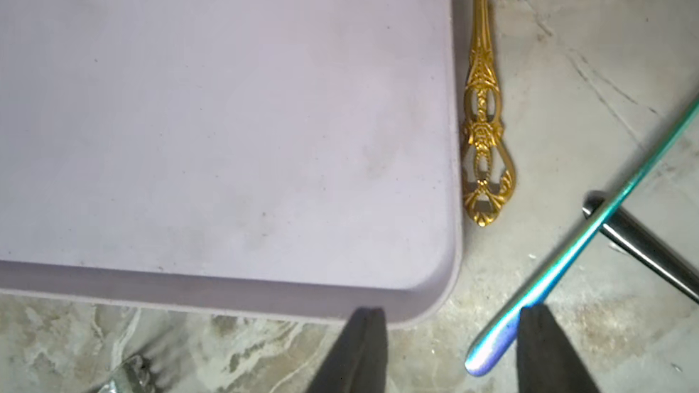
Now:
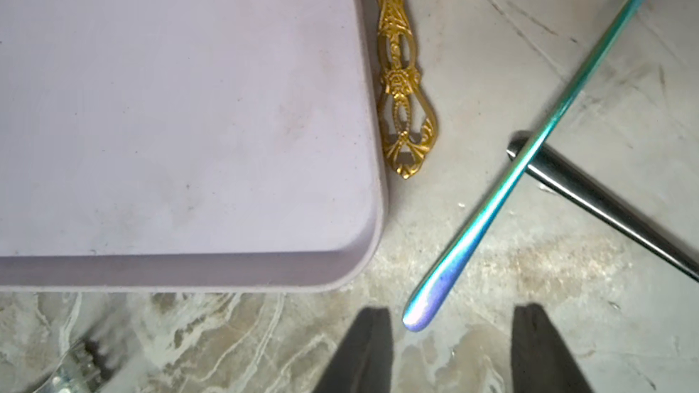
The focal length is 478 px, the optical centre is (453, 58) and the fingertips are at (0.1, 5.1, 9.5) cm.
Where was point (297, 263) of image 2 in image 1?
[364, 298]
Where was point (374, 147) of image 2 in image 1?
[454, 193]
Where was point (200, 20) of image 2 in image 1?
[294, 58]
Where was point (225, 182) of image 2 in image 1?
[302, 213]
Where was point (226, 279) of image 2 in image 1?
[291, 308]
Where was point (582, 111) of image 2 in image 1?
[656, 178]
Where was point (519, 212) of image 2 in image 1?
[589, 269]
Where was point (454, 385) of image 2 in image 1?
out of view
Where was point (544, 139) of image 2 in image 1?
[620, 201]
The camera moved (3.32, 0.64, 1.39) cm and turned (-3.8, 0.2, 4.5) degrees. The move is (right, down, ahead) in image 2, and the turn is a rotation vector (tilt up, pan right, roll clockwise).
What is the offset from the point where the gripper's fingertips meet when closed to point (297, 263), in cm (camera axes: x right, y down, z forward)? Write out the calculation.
In image 1: (364, 298)
Lens distortion: small
With the camera's turn undone = (364, 298) rotated by (3.8, -0.2, -4.5) degrees = (382, 266)
Disparity in x = 382 − 297 = 85 px
Pixels from centre = 382 − 453 = -71 px
Depth = (focal length × move right − pixels from centre × move ahead) ÷ disparity = (478 × 3.32 − (-71) × 1.39) ÷ 85 = (1586.96 − (-98.69)) ÷ 85 = 1685.65 ÷ 85 = 19.8 cm
Right of the camera ≈ -6.5 cm
Down from the camera ≈ 8.0 cm
Offset = (right, down, depth) − fingertips = (-6.5, 8.0, 19.8) − (0.1, 5.1, 9.5) = (-6.6, 2.9, 10.3) cm
Between the fingers? no
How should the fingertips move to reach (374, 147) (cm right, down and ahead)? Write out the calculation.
In image 1: (454, 193)
Lens distortion: small
With the camera's turn undone = (454, 193) rotated by (3.8, -0.2, -4.5) degrees = (462, 159)
Disparity in x = 462 − 374 = 88 px
Pixels from centre = 462 − 453 = 9 px
Depth = (focal length × move right − pixels from centre × move ahead) ÷ disparity = (478 × 3.32 − 9 × 1.39) ÷ 88 = (1586.96 − 12.51) ÷ 88 = 1574.45 ÷ 88 = 17.9 cm
Right of the camera ≈ -3.0 cm
Down from the camera ≈ 3.1 cm
Offset = (right, down, depth) − fingertips = (-3.0, 3.1, 17.9) − (0.1, 5.1, 9.5) = (-3.1, -2.0, 8.4) cm
Between the fingers? no
